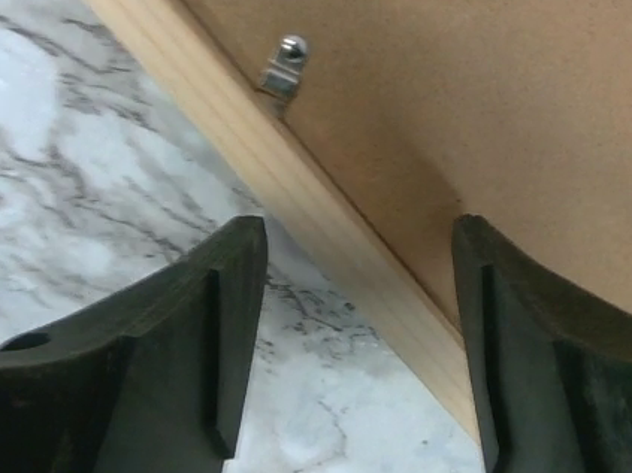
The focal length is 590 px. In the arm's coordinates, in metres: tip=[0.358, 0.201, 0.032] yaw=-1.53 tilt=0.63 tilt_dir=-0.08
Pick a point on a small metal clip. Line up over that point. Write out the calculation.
Small metal clip: pixel (281, 76)
Where the gripper would land: (358, 222)
Gap right in the picture ~ -0.018 m
Gap up in the picture ~ 0.039 m
Picture right, in the arm's axes = (cos(yaw), sin(yaw)) = (cos(-1.53), sin(-1.53)) = (0.041, -0.999)
Picture up, in the arm's axes = (-sin(yaw), cos(yaw)) = (0.999, 0.041)
Move = gap right * picture right + gap up * picture up = -0.018 * (0.041, -0.999) + 0.039 * (0.999, 0.041) = (0.038, 0.020) m
Goal = tip + move = (0.358, 0.201) + (0.038, 0.020) = (0.396, 0.221) m
Length of the move = sqrt(0.038**2 + 0.020**2) = 0.043 m
Lined up before the move (within 0.02 m)? 0.043 >= 0.02, so no
